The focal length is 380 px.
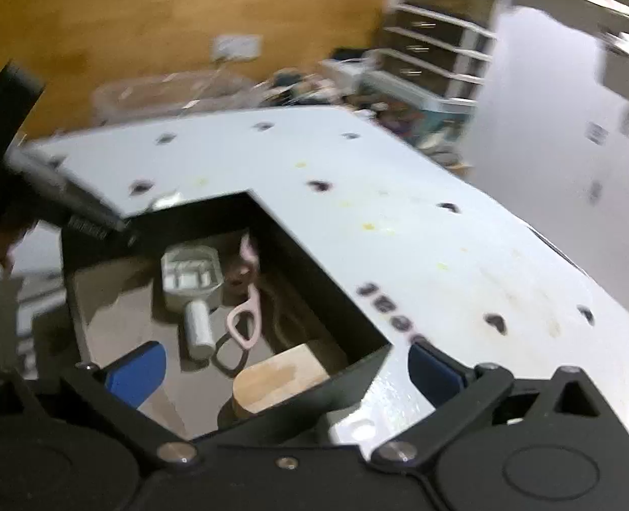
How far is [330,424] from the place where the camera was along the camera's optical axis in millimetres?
219

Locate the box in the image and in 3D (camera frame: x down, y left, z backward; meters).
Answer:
[305,279], at (0.018, 0.007, -0.288)

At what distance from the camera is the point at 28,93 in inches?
5.94

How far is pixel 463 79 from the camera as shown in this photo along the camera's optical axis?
1.084m

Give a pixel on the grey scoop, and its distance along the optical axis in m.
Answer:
(191,280), 0.311 m

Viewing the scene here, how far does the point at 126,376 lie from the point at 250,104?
805 millimetres

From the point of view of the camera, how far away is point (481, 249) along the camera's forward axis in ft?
1.498

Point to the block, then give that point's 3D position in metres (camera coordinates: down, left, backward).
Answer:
[282,381], at (0.083, 0.020, -0.240)

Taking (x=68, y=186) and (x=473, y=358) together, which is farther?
(x=473, y=358)

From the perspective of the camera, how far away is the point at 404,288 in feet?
1.226

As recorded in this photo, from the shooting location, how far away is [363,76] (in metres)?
1.247

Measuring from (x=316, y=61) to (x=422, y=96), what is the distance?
20.09 inches

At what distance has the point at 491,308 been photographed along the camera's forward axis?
372mm

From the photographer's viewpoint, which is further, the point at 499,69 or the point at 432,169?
the point at 499,69

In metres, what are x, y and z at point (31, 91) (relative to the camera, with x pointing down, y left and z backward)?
(-0.093, 0.157, -0.152)

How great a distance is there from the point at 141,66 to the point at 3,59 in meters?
0.462

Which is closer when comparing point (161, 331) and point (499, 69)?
point (161, 331)

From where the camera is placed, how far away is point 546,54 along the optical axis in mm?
932

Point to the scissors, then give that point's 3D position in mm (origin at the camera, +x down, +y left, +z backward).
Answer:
(244, 320), at (52, 56, -297)

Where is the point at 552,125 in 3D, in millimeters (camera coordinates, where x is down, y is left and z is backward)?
(-423, -796, -1009)

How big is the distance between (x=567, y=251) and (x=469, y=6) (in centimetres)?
85.7
